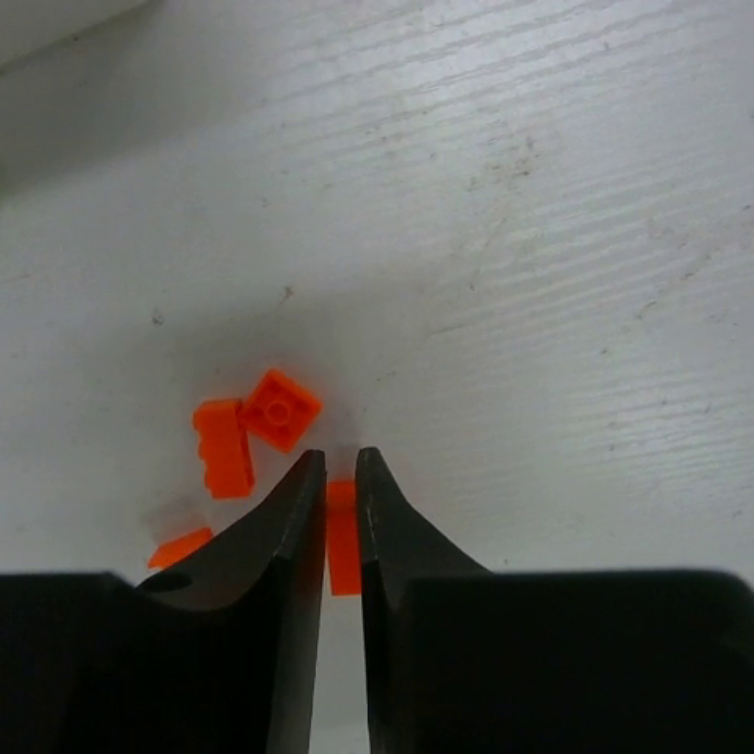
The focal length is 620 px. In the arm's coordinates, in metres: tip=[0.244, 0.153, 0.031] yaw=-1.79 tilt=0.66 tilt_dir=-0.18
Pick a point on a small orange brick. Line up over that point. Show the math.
Small orange brick: at (343, 552)
Spot straight below the gripper: (345, 448)
Offset right in the image ≈ -0.001 m
Offset up in the image ≈ -0.023 m
Image right, in the arm's axes = (cos(yaw), sin(yaw)) = (cos(-1.79), sin(-1.79)) = (-0.217, -0.976)
Image up, in the arm's axes = (-sin(yaw), cos(yaw)) = (0.976, -0.217)
Move = offset right × image right + offset up × image up = -0.001 × (-0.217, -0.976) + (-0.023) × (0.976, -0.217) = (-0.022, 0.006) m
Target = tip + move = (0.244, 0.153) + (-0.022, 0.006) = (0.222, 0.159) m
Length of the move = √((-0.022)² + 0.006²) = 0.023 m
Lined up before the move (within 0.02 m)? 0.023 ≥ 0.02, so no
